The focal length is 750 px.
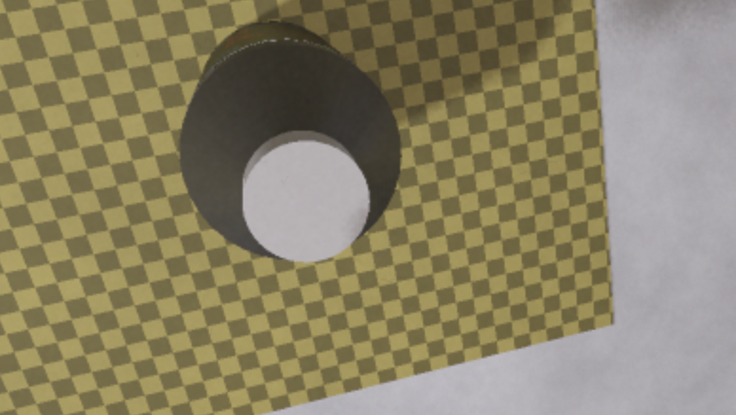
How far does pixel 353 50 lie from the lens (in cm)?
33.6

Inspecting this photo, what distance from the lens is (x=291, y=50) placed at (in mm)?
219

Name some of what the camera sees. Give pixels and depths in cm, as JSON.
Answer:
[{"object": "bottle", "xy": [293, 169], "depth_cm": 18.1}]

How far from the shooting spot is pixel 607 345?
15.76 inches

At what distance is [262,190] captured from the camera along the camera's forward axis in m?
0.181

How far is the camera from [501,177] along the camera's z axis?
14.26 inches

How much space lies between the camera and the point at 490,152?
358mm
